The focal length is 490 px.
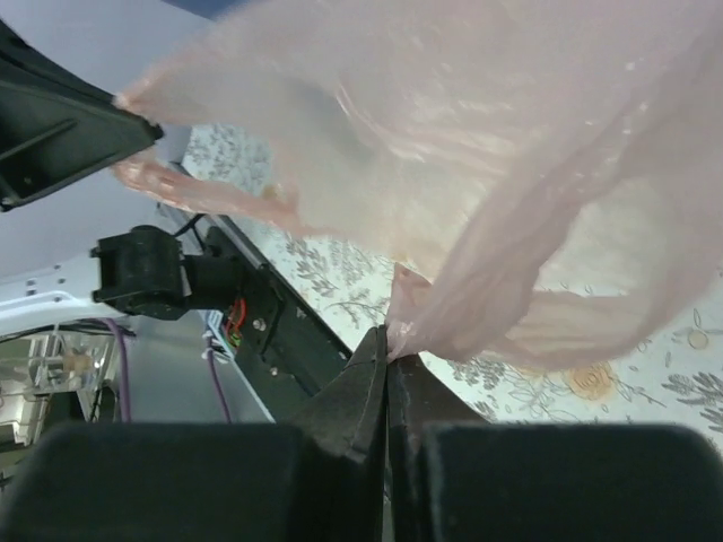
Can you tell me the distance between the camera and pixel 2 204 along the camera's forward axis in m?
0.255

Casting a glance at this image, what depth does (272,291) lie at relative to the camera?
0.537m

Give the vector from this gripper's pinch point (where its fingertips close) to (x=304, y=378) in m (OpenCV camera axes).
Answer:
(-0.064, 0.088, 0.341)

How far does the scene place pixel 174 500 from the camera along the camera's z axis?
31mm

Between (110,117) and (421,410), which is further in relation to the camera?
(110,117)

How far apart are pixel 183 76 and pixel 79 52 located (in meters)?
0.535

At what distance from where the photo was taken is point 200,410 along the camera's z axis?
0.650m

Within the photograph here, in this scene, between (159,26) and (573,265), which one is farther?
(159,26)

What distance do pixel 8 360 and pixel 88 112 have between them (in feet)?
2.926

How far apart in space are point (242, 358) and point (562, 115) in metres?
0.436

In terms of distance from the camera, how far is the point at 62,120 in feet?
0.776

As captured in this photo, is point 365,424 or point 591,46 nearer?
point 365,424

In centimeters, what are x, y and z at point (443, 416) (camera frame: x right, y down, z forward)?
(1.3, 2.3, 7.8)

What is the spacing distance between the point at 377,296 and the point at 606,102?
23.3cm

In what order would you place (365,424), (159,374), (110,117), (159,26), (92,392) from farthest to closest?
(92,392)
(159,374)
(159,26)
(110,117)
(365,424)

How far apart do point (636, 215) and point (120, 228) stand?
764mm

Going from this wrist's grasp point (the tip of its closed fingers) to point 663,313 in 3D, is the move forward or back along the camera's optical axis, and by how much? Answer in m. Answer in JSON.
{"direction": "forward", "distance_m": 0.106}

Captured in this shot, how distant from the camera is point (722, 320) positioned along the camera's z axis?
0.239 meters

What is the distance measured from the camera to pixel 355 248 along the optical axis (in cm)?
45.3

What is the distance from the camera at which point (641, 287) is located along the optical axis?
10.24 inches

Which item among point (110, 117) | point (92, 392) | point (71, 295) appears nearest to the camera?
point (110, 117)

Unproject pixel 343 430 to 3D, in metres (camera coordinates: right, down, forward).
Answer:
(-0.003, 0.024, 0.073)

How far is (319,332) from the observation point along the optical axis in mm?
480

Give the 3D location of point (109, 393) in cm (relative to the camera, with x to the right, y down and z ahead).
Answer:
(-45.2, 22.0, 89.7)

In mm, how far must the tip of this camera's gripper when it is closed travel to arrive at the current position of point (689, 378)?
198

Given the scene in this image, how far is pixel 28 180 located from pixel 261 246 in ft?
1.064

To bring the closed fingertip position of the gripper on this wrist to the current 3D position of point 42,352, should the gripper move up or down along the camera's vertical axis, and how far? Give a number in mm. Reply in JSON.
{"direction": "down", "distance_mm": 137}
